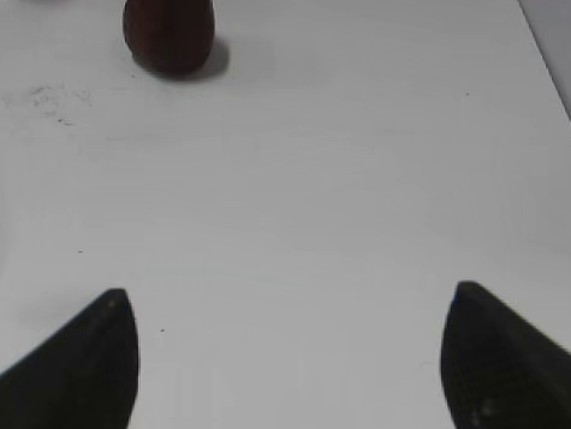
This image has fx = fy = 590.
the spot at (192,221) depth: 40 centimeters
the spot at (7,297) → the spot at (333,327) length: 19 centimeters
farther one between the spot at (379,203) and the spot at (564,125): the spot at (564,125)
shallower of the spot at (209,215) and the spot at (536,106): the spot at (209,215)
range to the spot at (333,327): 36 centimeters
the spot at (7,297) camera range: 35 centimeters
